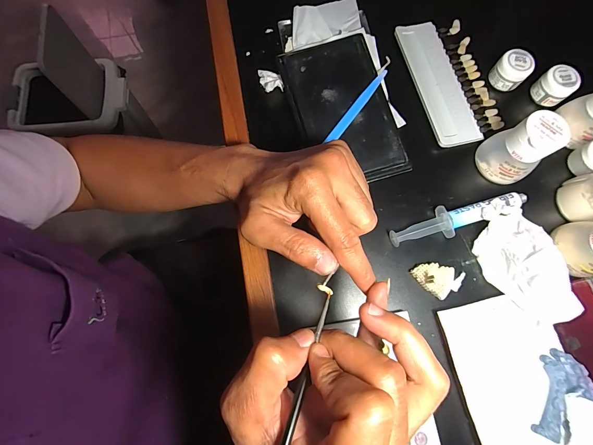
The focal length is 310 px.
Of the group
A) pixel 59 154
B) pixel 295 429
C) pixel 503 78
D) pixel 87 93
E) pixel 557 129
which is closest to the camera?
pixel 295 429

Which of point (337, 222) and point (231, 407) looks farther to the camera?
point (337, 222)

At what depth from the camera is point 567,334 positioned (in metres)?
0.267

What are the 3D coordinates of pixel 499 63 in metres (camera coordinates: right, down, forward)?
(0.211, -0.166, 0.318)

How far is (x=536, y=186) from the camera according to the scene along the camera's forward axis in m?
0.333

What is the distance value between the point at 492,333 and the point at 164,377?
0.360m

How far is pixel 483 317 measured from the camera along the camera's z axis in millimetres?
267

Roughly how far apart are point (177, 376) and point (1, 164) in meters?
0.284

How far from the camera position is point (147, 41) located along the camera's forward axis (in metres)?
1.412

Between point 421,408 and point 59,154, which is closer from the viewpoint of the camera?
point 421,408

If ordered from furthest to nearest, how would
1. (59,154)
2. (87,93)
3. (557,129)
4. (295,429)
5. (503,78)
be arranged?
(87,93)
(503,78)
(59,154)
(557,129)
(295,429)

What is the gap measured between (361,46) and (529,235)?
240 millimetres

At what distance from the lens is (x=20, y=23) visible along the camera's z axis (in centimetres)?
137.3

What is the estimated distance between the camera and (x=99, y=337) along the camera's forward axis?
29.7 centimetres

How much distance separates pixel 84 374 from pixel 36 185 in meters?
0.168

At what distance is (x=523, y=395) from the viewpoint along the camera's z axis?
25.4 cm

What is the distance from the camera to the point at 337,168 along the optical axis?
0.671 feet

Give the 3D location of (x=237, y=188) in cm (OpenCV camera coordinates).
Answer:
(-4.7, -2.8, 24.7)

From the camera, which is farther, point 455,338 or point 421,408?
point 455,338

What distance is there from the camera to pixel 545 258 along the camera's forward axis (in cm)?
24.4

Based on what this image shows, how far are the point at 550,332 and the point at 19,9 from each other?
2.195 m

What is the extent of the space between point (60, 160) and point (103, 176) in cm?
3.8

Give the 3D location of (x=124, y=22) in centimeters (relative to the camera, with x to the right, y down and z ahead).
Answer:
(-79.6, -92.6, 141.6)
